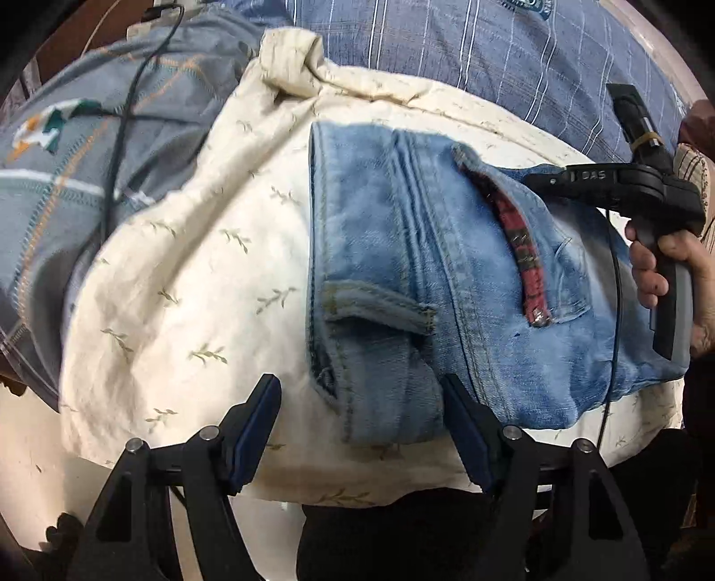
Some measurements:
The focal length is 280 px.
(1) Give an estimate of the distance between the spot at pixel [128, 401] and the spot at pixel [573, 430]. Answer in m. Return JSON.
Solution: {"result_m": 0.30}
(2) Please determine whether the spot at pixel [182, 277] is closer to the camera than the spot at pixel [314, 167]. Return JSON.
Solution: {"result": false}
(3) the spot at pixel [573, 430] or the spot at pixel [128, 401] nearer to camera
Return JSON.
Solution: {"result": "spot at pixel [128, 401]"}
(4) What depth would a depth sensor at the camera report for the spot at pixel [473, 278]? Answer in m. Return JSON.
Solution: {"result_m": 0.12}
